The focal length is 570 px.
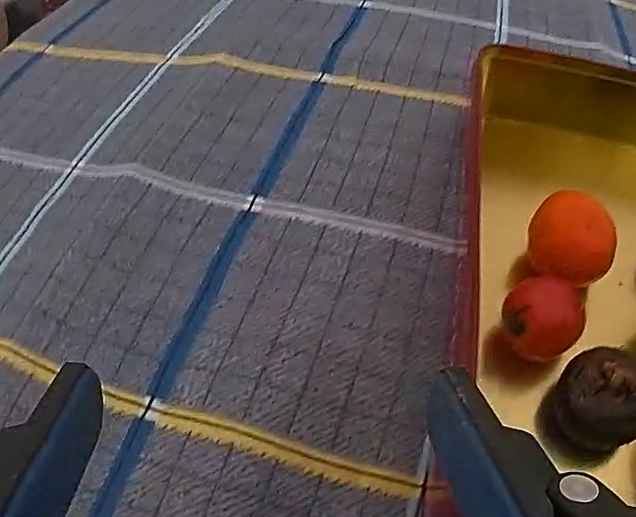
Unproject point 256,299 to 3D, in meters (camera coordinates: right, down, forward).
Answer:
(-0.025, 0.017, 0.229)

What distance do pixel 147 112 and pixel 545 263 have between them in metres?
0.23

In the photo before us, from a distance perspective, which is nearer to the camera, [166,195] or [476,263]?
[476,263]

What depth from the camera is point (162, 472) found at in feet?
0.60

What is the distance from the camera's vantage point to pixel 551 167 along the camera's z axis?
0.924ft

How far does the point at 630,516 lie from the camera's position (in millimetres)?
68

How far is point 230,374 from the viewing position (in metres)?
0.21

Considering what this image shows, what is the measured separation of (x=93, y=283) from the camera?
0.760 feet

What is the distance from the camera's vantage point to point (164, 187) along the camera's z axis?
0.27m

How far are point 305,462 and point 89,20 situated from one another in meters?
0.37

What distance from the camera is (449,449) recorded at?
0.330 feet

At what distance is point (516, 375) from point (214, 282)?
0.13m

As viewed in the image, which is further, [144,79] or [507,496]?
[144,79]

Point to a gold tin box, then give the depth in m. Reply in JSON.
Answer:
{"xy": [609, 116], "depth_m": 0.281}

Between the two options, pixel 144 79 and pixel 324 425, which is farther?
pixel 144 79

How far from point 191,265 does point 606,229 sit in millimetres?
177

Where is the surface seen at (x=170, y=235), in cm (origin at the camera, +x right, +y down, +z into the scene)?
(-6.7, -1.0, 25.0)

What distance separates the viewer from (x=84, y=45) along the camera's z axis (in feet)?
1.18
